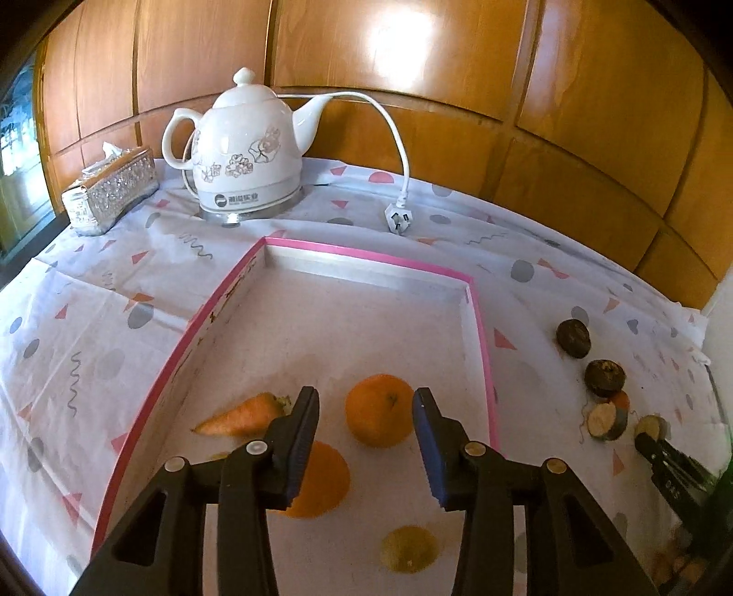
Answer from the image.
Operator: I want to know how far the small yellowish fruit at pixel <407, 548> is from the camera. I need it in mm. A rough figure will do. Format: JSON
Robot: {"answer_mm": 93}
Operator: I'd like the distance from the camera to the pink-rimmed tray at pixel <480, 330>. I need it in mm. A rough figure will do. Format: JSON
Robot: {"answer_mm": 185}
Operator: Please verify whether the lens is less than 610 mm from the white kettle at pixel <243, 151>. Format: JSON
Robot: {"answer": true}
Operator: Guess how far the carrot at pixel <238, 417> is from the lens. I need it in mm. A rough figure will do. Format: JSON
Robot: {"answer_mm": 134}
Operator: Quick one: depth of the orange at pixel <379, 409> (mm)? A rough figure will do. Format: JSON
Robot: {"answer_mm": 130}
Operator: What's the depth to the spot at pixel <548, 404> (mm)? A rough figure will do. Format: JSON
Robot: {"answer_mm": 184}
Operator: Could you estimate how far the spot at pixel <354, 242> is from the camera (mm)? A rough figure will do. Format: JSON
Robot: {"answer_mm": 270}
